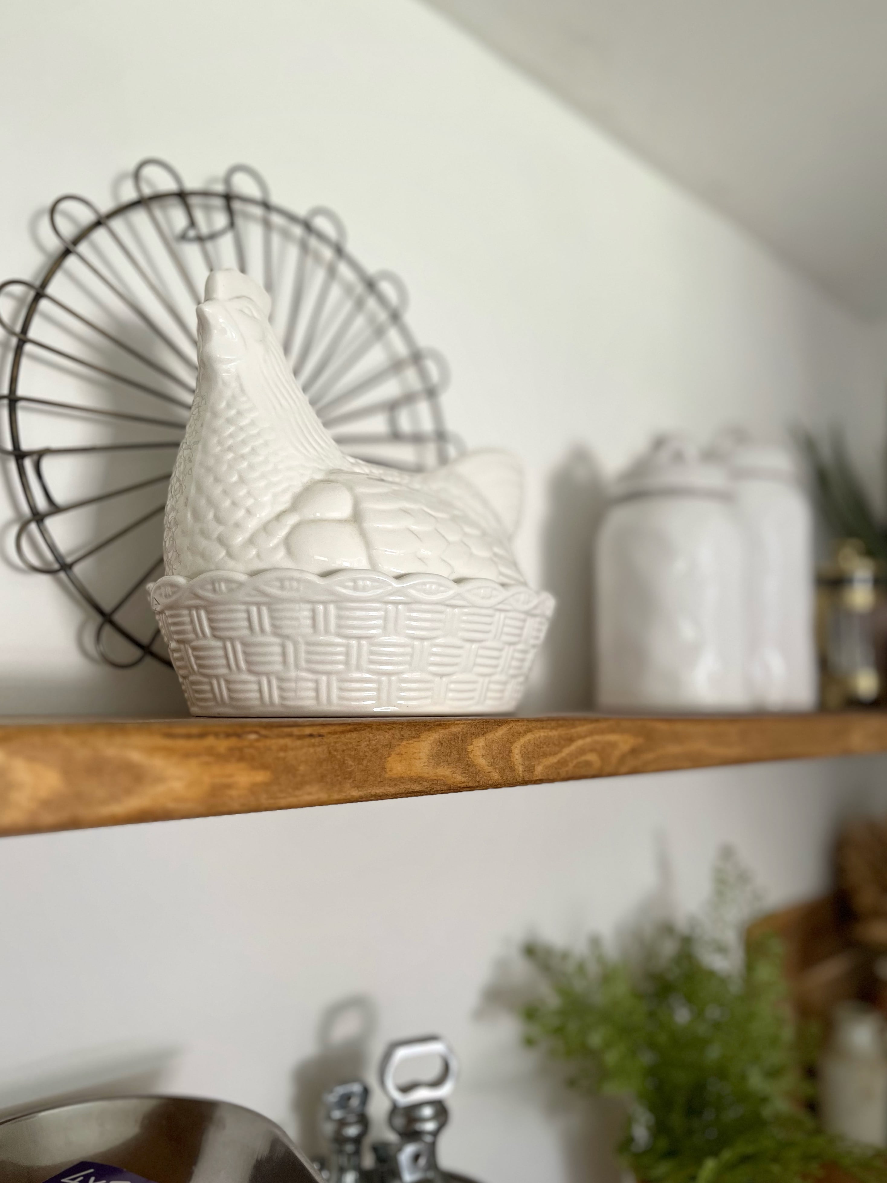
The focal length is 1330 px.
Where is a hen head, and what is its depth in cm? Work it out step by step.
Pixel: (232, 318)
Edge pixels: (225, 367), (239, 271)
Apparent size = sqrt((239 - 225)^2 + (367 - 271)^2) = 97 px
Physical size ≈ 4.9 cm
Distance = focal length * physical size / apparent size = 1330 * 4.9 / 97 = 67.2 cm
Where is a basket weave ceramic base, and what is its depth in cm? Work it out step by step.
Pixel: (348, 641)
Edge pixels: (163, 634), (536, 645)
Apparent size = sqrt((536 - 163)^2 + (645 - 634)^2) = 373 px
Physical size ≈ 18.2 cm
Distance = focal length * physical size / apparent size = 1330 * 18.2 / 373 = 64.9 cm
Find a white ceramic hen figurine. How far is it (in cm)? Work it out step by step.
Pixel: (309, 480)
Edge pixels: (192, 409), (522, 580)
Apparent size = sqrt((522 - 192)^2 + (580 - 409)^2) = 372 px
Physical size ≈ 18.6 cm
Distance = focal length * physical size / apparent size = 1330 * 18.6 / 372 = 66.5 cm
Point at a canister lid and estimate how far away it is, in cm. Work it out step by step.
Pixel: (672, 472)
Edge pixels: (614, 480), (726, 470)
Apparent size = sqrt((726 - 614)^2 + (480 - 470)^2) = 112 px
Physical size ≈ 8.1 cm
Distance = focal length * physical size / apparent size = 1330 * 8.1 / 112 = 96.2 cm
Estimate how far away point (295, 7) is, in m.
0.89
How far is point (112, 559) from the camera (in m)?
0.77
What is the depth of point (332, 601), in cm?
63.4
